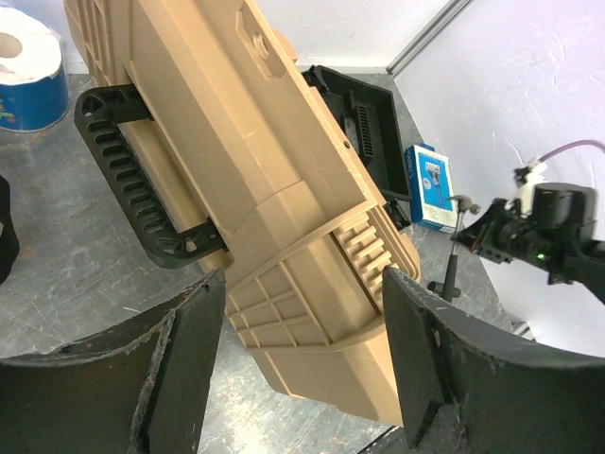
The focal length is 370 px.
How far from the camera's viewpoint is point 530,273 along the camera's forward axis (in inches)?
33.25

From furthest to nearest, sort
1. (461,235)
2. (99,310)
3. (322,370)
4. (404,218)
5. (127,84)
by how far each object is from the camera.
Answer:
1. (461,235)
2. (404,218)
3. (99,310)
4. (127,84)
5. (322,370)

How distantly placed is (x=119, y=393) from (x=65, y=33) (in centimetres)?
63.0

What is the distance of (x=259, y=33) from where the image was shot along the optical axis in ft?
0.63

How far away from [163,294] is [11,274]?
0.578 feet

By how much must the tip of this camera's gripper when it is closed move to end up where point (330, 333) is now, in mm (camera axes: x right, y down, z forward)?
(14, 36, 46)

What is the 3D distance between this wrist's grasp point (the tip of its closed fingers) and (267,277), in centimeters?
7.9

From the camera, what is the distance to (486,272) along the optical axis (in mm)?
885

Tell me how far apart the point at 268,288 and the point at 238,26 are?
0.15 meters

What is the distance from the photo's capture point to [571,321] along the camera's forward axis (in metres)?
0.81

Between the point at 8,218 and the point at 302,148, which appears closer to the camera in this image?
the point at 302,148

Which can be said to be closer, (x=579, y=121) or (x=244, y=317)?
(x=244, y=317)

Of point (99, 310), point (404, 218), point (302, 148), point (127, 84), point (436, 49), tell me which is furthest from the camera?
point (436, 49)

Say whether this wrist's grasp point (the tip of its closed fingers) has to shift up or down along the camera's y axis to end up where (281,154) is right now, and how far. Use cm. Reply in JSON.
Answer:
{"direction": "up", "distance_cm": 5.9}

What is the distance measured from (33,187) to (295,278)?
1.531 feet

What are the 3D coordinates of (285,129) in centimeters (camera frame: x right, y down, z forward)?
(-1.2, -5.3, 19.8)

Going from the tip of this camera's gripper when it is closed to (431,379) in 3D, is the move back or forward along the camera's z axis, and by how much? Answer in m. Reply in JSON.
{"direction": "back", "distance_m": 0.059}

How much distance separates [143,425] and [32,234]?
0.51m

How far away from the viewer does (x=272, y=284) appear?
8.75 inches

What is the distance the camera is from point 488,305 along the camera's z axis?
2.779 feet

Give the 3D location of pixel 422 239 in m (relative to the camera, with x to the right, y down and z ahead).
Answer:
(0.250, 0.026, 0.813)

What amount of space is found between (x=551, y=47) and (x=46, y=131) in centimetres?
89.5

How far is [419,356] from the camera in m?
0.10

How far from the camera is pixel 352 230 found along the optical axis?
192 millimetres

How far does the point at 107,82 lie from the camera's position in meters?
0.32

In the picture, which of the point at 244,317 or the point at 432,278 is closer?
the point at 244,317

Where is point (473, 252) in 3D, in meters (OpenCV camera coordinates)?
(0.274, 0.040, 0.613)
